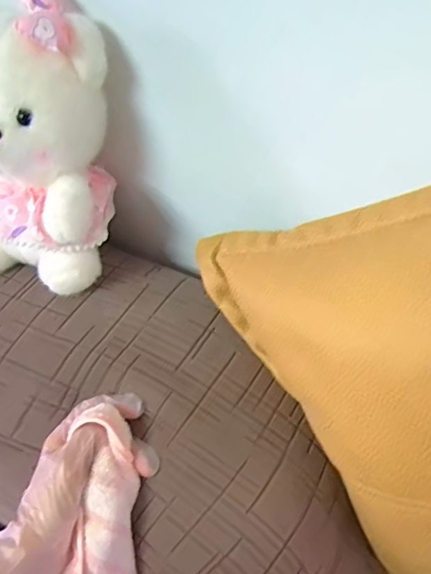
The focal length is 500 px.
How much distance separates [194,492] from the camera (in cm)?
38.2

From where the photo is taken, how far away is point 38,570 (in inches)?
13.87

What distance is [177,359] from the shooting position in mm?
425

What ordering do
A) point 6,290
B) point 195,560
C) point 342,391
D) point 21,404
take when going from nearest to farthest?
point 342,391 < point 195,560 < point 21,404 < point 6,290

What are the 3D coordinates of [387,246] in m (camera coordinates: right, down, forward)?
(0.110, -0.026, 0.318)

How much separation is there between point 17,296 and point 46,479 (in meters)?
0.171

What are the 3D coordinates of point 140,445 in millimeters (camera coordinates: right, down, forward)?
(-60, 128, 401)

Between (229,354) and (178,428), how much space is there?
0.255ft

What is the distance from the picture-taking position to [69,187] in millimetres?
424

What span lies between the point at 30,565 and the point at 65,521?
0.115ft

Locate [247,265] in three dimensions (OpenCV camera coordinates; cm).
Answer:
(2.6, -1.7, 40.3)

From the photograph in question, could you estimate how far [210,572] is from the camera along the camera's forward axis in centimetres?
36.8

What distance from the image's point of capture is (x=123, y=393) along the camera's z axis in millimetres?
412

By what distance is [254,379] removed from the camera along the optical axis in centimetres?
42.6

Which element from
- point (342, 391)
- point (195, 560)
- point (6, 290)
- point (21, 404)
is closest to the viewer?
point (342, 391)

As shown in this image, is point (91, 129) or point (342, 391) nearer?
point (342, 391)

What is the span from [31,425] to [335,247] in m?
0.286

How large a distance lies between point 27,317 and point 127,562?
218mm

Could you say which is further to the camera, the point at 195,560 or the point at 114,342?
the point at 114,342

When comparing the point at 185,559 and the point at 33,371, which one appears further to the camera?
the point at 33,371

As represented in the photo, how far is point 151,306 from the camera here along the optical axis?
461 mm

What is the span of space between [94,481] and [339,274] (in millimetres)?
234

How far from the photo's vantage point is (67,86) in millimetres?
383
